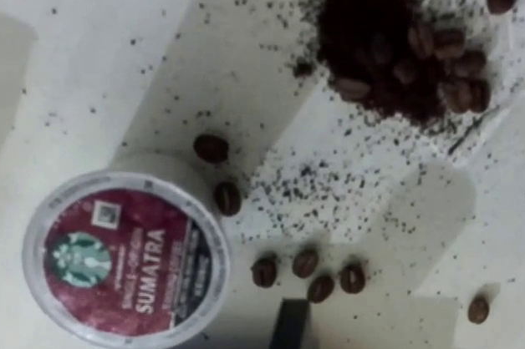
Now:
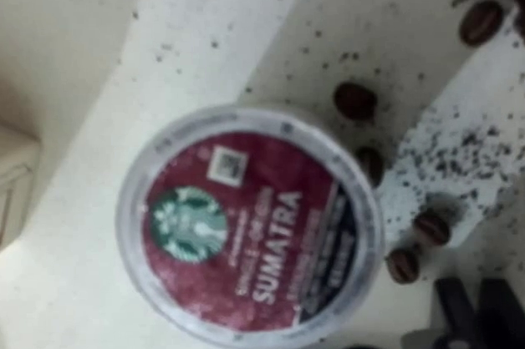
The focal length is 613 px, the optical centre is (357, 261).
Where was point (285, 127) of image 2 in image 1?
[147, 183]
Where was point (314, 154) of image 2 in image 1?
[171, 201]
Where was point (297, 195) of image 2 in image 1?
[161, 232]
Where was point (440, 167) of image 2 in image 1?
[286, 193]
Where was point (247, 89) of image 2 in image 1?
[123, 144]
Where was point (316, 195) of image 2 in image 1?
[176, 231]
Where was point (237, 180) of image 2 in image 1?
[114, 224]
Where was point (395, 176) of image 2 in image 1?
[251, 203]
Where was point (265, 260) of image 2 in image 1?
[142, 281]
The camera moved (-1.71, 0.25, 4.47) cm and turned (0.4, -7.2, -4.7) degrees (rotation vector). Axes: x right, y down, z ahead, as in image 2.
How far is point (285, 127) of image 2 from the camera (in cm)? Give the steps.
In image 1: (147, 183)
Lens distortion: small
Corrected for the turn = (147, 183) rotated by (-0.4, 7.2, 4.7) degrees = (237, 177)
Parallax in y = 177 - 127 = 50 px
Pixels from centre = 177 - 261 = -84 px
Depth = (focal length * move down - pixels from centre * move ahead) / parallax = (613 * 0.25 - (-84) * 4.47) / 50 = (153.25 - (-375.48)) / 50 = 528.73 / 50 = 10.6 cm
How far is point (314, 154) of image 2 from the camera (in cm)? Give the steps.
In image 1: (171, 201)
Lens distortion: small
Corrected for the turn = (171, 201) rotated by (-0.4, 7.2, 4.7) degrees = (258, 195)
Parallax in x = 258 - 314 = -56 px
Pixels from centre = 258 - 357 = -99 px
Depth = (focal length * move right - pixels from centre * move ahead) / parallax = (613 * (-1.71) - (-99) * 4.47) / (-56) = (-1048.23 - (-442.53)) / (-56) = -605.7 / (-56) = 10.8 cm
